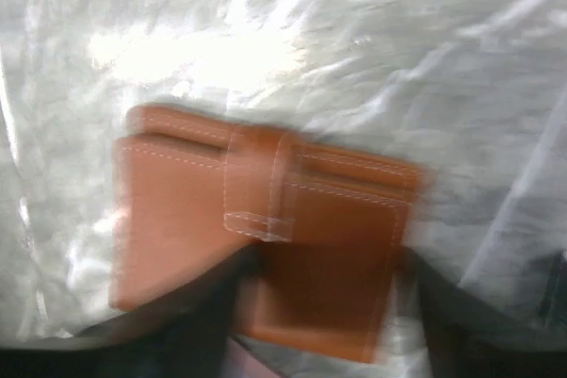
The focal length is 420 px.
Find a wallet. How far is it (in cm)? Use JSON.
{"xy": [211, 186], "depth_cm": 13.5}
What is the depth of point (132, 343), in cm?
6.4
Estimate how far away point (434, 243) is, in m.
0.157
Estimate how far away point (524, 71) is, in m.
0.139
